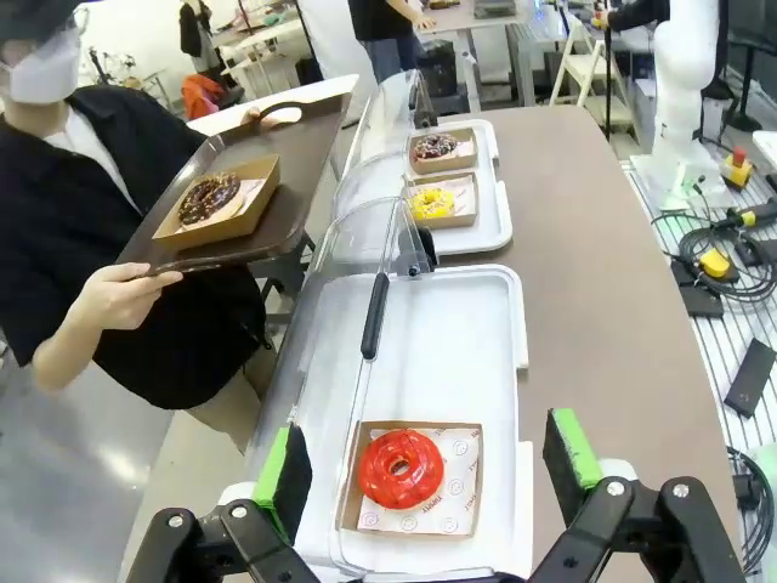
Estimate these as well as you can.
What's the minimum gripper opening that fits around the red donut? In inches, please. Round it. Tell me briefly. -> Somewhere near 4 inches.
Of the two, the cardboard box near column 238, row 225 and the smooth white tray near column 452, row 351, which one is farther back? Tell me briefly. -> Probably the smooth white tray.
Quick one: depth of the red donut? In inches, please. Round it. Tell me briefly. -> The red donut sits about 18 inches away.
